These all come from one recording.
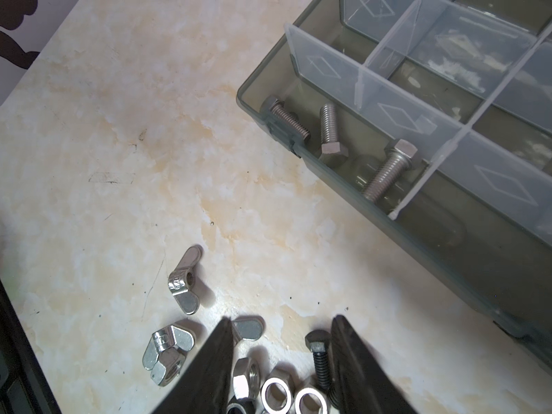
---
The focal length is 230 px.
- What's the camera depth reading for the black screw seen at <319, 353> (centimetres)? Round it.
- 17 cm
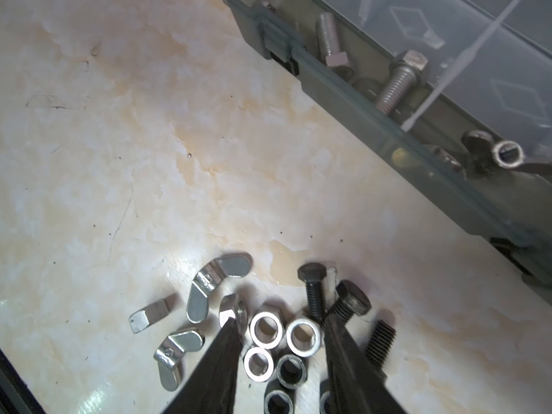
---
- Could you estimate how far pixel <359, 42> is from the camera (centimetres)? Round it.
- 18 cm
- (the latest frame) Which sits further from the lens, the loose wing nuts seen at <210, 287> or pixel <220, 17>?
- pixel <220, 17>
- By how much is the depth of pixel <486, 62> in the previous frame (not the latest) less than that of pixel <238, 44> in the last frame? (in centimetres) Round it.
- 5 cm
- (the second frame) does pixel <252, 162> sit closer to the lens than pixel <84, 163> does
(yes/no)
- yes
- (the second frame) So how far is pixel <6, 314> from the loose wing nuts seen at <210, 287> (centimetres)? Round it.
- 20 cm
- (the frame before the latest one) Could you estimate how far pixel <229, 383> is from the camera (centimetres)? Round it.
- 9 cm
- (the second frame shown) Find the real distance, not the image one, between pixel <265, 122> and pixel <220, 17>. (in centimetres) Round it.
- 10 cm
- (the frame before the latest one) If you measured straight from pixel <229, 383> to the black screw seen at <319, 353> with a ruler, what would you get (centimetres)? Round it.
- 10 cm
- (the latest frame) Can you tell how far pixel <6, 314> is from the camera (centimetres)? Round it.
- 22 cm
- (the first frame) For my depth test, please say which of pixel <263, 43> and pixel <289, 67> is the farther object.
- pixel <263, 43>
